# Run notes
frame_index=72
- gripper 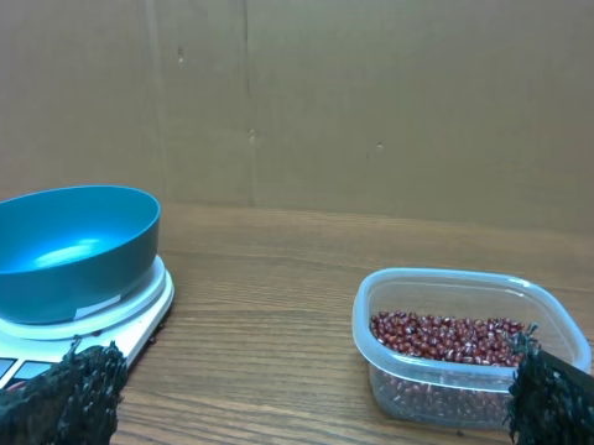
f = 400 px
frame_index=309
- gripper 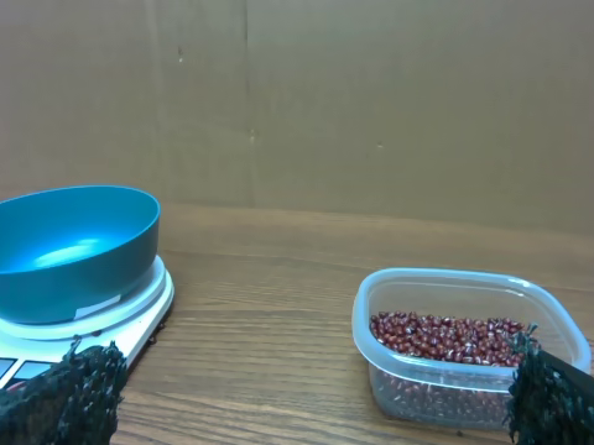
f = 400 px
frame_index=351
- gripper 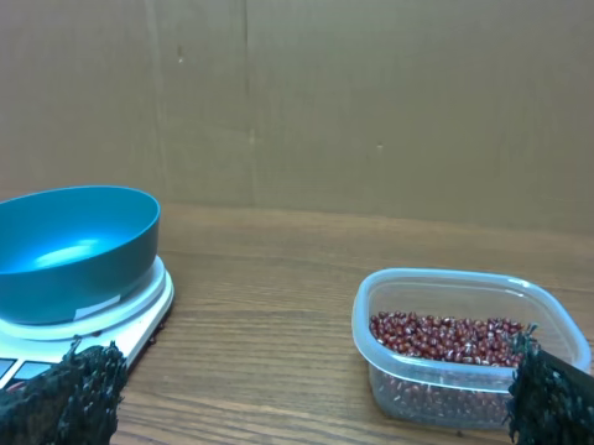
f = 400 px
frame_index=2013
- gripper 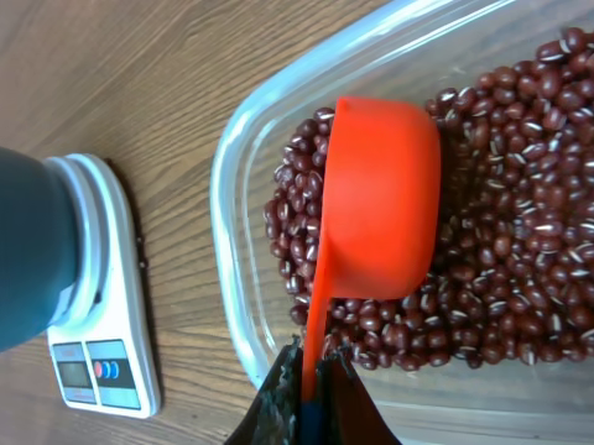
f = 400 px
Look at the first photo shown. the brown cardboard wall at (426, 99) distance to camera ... 21.3 inches
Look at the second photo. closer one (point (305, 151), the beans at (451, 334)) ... the beans at (451, 334)
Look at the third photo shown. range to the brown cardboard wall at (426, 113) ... 21.6 inches
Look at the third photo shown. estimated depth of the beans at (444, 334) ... 12.2 inches
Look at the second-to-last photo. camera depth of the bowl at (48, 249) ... 16.5 inches
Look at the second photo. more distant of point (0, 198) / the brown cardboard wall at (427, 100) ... point (0, 198)
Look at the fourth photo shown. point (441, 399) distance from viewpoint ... 6.7 inches
